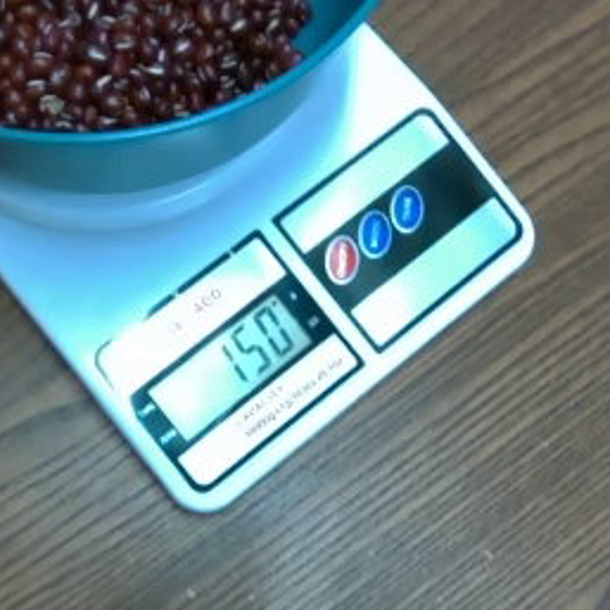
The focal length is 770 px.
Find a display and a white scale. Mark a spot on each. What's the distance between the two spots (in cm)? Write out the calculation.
Display: at (236, 361), depth ≈ 24.4 cm
White scale: at (236, 293), depth ≈ 24.7 cm
Difference across the image ≈ 2.2 cm
Depth difference = 24.7 − 24.4 = 0.3 cm
Straight-line distance = √(difference across the image² + depth difference²) = √(2.2² + 0.3²) = 2.2 cm
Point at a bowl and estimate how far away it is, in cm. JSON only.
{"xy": [51, 162], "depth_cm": 18.5}
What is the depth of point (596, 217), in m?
0.276
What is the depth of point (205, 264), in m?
0.247
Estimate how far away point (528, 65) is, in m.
0.287
